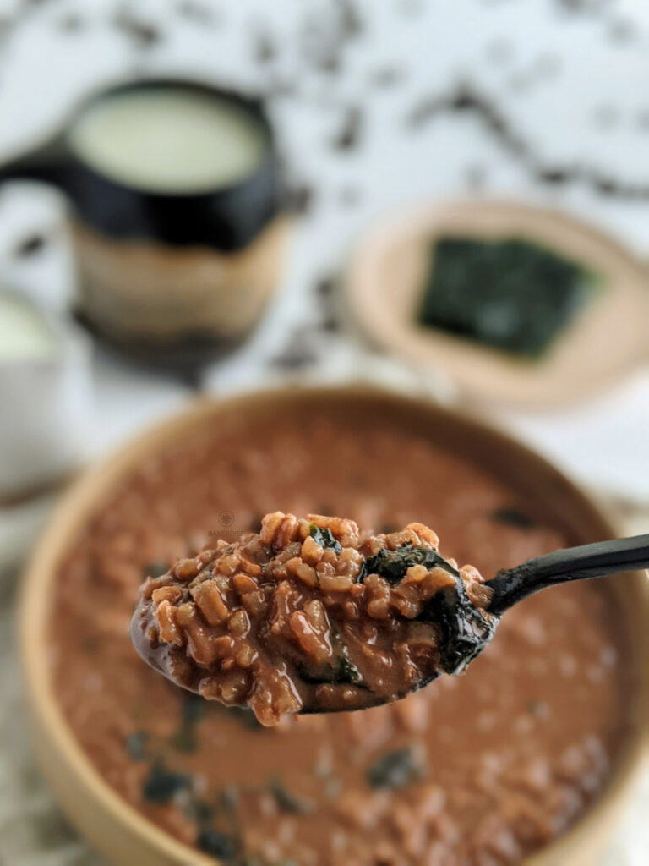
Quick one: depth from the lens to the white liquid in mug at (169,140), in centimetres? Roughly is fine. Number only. 53
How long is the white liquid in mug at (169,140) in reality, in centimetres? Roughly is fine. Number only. 7
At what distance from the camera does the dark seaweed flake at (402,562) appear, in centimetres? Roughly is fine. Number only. 32
